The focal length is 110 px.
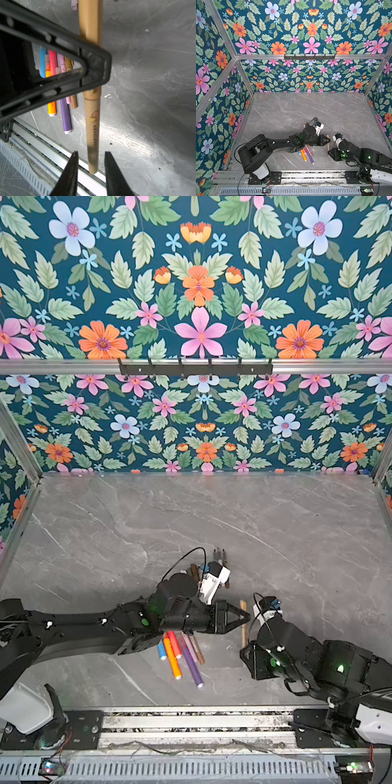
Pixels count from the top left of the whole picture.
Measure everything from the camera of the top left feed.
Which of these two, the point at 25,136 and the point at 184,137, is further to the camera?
the point at 25,136

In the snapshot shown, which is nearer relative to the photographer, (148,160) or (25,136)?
(148,160)

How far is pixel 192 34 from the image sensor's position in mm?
151

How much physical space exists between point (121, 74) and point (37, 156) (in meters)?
0.273

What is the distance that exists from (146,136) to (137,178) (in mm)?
63

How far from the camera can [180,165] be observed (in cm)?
15.5

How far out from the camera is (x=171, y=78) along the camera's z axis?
0.160m

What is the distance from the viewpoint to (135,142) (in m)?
0.178

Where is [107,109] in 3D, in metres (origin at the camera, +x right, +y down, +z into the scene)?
(0.016, 0.018, 0.197)

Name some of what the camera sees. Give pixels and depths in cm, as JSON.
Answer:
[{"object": "purple pen", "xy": [66, 117], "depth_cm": 22.1}, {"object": "tan pen", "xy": [93, 122], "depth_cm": 8.5}, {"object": "orange pen", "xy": [51, 108], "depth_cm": 23.8}]

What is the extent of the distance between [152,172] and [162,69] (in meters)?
0.140

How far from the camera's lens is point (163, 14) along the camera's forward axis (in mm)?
164

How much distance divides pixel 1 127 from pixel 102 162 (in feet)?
1.127

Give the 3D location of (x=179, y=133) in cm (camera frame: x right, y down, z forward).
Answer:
(10.7, 4.4, 15.6)

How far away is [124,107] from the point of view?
18.5 centimetres

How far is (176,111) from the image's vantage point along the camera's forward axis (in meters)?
0.157

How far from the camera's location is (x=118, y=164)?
18.8 centimetres

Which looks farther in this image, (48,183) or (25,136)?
(25,136)
